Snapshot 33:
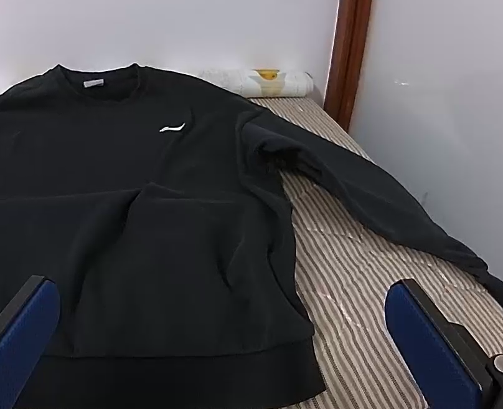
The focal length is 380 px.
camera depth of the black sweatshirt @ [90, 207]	15.7 inches
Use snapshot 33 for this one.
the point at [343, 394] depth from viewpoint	12.4 inches
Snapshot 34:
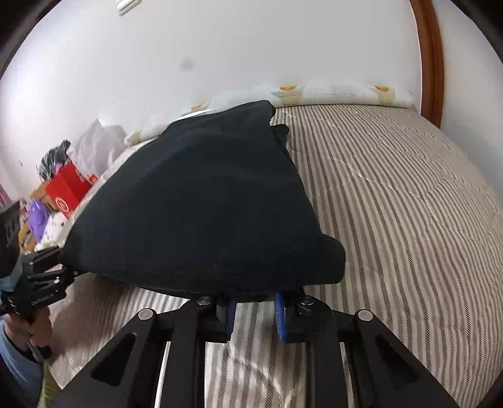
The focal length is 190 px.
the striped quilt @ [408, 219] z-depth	5.8 inches
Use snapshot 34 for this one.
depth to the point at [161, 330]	2.5 inches
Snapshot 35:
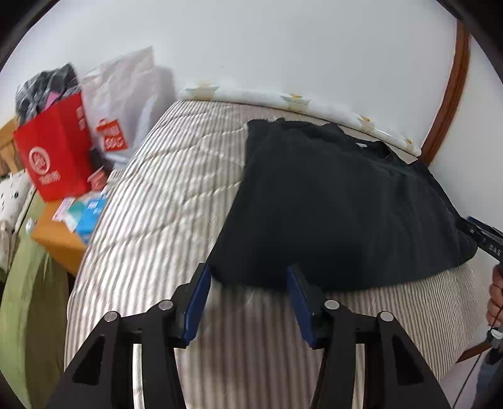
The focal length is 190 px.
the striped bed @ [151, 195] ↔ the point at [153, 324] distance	6.9 inches
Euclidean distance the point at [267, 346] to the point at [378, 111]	28.6 inches
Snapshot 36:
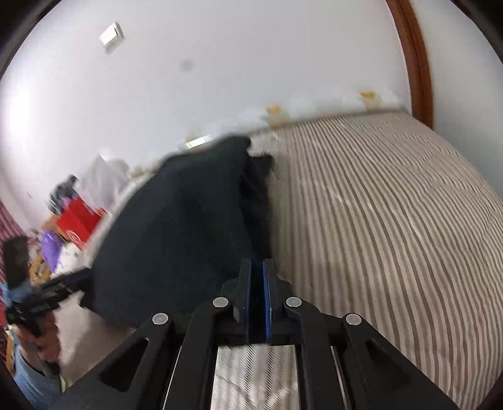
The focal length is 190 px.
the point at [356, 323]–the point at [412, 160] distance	11.3 inches
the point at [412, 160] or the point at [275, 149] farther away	The point at [275, 149]
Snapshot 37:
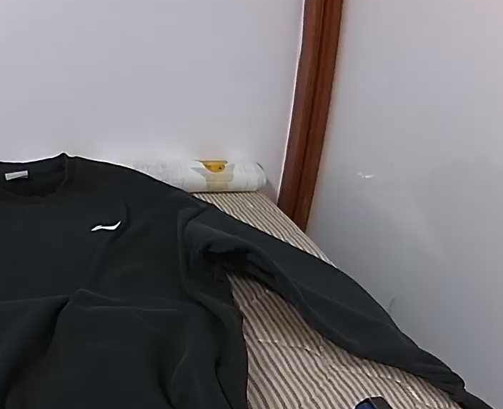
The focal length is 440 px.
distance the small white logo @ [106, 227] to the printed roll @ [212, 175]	10.1 inches
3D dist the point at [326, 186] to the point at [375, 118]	8.0 inches
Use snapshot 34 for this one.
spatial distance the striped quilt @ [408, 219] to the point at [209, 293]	7.3 inches
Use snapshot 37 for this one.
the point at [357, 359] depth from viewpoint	18.7 inches
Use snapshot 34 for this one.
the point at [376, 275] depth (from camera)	4.9 inches
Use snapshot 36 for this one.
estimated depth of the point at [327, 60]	14.1 inches
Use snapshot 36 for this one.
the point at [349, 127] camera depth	13.7 inches
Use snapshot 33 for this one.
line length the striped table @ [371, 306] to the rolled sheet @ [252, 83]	20.9 inches
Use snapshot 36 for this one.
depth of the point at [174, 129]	20.6 inches
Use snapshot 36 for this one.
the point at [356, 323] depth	2.4 inches
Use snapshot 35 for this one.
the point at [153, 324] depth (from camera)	2.4 inches
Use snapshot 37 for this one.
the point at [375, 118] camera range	29.4 inches
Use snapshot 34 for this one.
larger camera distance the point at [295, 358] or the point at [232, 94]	The point at [232, 94]
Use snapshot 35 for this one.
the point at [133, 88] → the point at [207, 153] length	11.7 inches
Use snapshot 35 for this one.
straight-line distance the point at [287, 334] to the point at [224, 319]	2.0 inches
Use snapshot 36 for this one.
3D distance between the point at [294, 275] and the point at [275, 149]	10.7 inches
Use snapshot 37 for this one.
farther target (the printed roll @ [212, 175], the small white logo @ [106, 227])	The printed roll
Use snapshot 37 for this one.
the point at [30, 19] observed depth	23.7 inches
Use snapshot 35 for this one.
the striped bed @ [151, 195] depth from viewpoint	8.1 inches
